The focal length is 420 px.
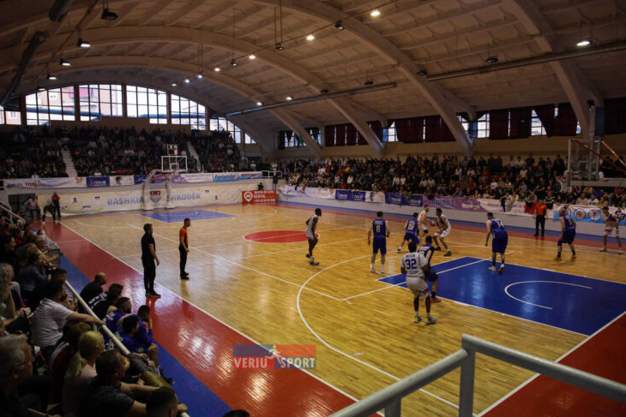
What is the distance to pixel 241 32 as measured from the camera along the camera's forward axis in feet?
84.7

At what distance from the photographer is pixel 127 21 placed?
23153 mm

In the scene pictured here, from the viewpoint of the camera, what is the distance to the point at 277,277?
40.9ft

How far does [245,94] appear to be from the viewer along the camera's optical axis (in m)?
36.5

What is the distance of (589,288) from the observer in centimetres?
1129

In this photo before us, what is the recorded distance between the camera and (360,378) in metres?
6.60

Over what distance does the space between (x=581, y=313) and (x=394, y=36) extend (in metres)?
18.4

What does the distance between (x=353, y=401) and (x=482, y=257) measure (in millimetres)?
10730

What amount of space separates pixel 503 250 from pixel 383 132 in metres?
25.0

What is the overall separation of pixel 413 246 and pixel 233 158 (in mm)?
35280

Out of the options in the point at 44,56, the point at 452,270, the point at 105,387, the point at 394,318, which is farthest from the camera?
the point at 44,56

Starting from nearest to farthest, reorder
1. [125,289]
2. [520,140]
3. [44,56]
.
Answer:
[125,289] < [44,56] < [520,140]

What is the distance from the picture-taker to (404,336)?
8.21 m

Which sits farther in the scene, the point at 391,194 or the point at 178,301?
the point at 391,194

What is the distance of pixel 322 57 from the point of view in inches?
1097

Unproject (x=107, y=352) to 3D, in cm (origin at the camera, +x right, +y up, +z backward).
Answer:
(-179, -125, -367)

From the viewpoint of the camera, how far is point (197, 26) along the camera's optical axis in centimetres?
2542

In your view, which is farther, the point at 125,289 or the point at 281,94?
the point at 281,94

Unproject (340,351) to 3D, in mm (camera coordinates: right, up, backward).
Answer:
(479, -2550, -7555)

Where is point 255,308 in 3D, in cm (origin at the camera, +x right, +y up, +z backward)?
(-134, -232, -978)

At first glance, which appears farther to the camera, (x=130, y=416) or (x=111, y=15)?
(x=111, y=15)

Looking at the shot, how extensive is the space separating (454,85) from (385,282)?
64.6 feet

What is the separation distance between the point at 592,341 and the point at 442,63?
67.2 feet
